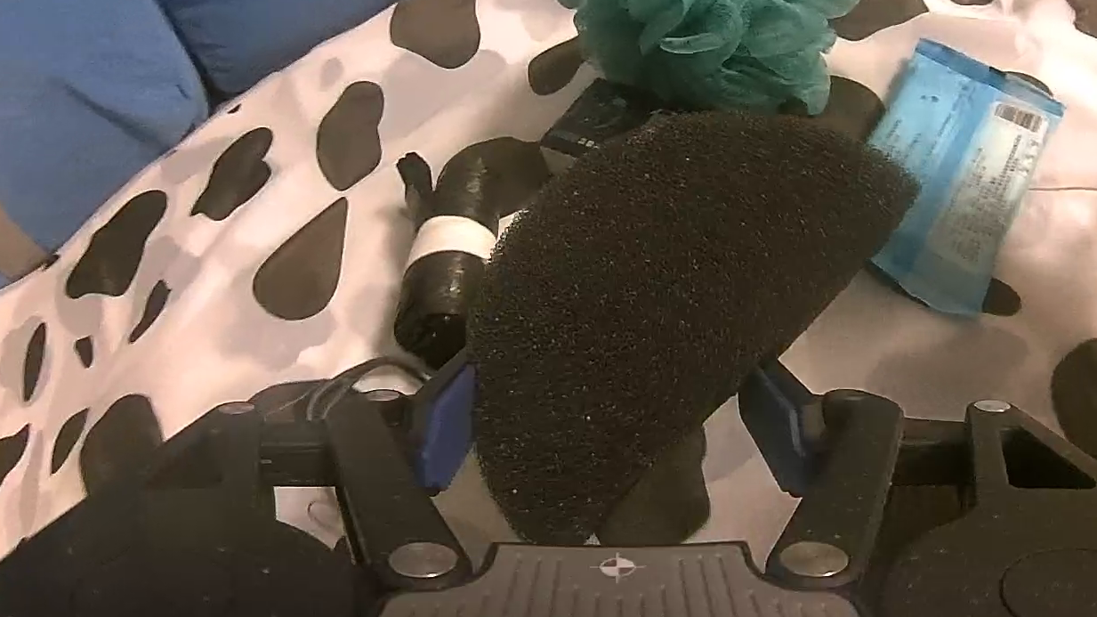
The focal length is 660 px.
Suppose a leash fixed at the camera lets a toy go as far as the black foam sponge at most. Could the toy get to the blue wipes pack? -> no
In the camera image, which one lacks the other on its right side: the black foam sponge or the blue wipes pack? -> the blue wipes pack
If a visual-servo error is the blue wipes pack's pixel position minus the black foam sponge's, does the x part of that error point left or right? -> right
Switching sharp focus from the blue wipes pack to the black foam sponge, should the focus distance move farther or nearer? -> nearer
